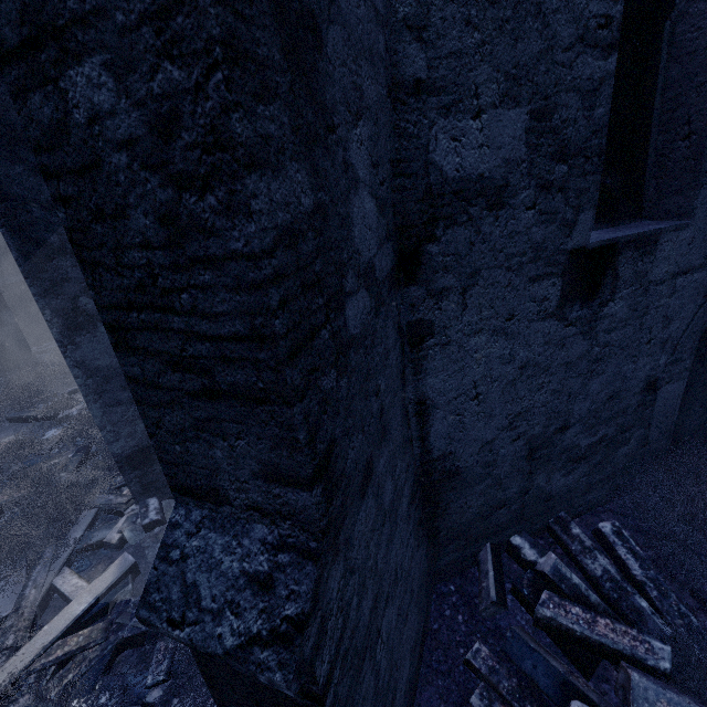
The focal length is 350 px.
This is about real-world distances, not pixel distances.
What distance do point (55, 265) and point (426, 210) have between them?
360 cm

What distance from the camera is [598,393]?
10.2ft

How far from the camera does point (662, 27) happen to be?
2482mm

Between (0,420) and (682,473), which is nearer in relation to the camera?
(682,473)

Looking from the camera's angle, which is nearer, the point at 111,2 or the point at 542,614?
the point at 111,2

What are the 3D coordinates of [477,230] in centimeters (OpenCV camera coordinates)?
(76, -75, 216)

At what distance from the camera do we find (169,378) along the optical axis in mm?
1031

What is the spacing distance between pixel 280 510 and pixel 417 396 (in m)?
1.52

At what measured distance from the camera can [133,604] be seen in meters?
3.27

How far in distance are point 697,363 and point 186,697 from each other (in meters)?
5.18

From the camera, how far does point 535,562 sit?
10.3 feet

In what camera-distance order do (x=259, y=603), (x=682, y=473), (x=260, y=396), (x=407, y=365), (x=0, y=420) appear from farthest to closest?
(x=0, y=420), (x=682, y=473), (x=407, y=365), (x=259, y=603), (x=260, y=396)

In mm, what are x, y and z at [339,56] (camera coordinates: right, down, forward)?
(-46, -991, 1182)

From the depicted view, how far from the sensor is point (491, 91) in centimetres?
191

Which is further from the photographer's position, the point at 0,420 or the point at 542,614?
the point at 0,420

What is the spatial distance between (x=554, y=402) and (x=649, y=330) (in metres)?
1.07

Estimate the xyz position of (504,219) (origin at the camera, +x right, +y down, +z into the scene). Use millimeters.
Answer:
(938, -835, 2199)

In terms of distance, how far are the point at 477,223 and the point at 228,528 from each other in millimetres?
2050

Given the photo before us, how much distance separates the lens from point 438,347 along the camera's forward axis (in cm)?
236

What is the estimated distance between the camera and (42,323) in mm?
12211

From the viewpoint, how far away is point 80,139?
820mm

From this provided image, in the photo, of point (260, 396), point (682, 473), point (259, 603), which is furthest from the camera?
point (682, 473)

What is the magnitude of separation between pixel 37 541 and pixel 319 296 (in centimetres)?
505
